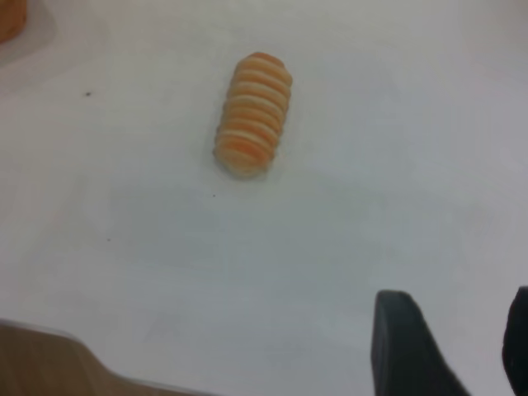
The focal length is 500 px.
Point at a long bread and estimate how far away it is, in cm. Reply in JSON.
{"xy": [252, 114], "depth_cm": 48.1}
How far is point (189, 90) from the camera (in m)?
0.543
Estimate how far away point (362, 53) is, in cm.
59.8
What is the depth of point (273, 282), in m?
0.446
